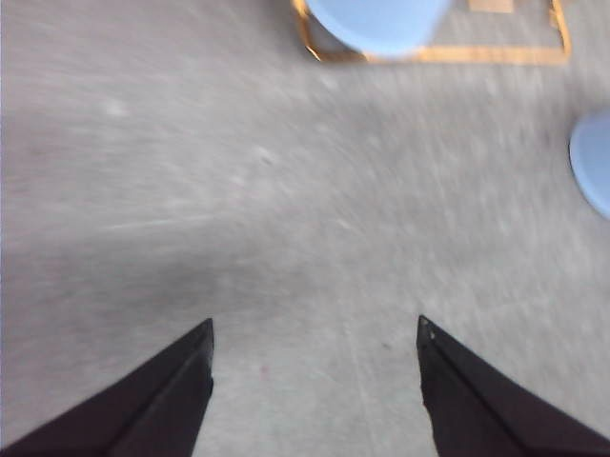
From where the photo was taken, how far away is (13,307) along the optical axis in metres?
0.192

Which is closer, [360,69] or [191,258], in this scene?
[191,258]

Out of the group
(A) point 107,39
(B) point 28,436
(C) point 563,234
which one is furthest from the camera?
(C) point 563,234

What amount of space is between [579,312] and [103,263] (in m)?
0.296

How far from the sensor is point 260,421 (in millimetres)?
213

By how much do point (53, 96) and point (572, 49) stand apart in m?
0.383

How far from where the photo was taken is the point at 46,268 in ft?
0.658

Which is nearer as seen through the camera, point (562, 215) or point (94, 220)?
point (94, 220)

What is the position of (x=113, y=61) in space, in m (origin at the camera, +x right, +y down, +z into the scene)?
(-0.110, -0.090, 0.235)

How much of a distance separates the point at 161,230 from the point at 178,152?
0.146ft

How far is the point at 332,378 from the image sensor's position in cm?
23.0

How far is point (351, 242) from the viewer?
10.00 inches

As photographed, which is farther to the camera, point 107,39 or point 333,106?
point 333,106

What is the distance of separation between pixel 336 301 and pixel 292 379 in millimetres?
48

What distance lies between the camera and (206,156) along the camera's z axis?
0.239m

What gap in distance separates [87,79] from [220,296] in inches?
5.27

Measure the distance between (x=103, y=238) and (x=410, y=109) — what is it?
8.03 inches

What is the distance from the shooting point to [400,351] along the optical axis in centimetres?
24.6

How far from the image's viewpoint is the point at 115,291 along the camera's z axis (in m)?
0.207

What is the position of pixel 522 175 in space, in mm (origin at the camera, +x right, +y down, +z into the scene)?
(146, -37, 310)

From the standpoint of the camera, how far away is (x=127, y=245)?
214mm

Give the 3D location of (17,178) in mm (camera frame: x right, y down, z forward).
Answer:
(-142, -23, 206)

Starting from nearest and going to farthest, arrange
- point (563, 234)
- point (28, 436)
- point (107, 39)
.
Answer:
1. point (28, 436)
2. point (107, 39)
3. point (563, 234)
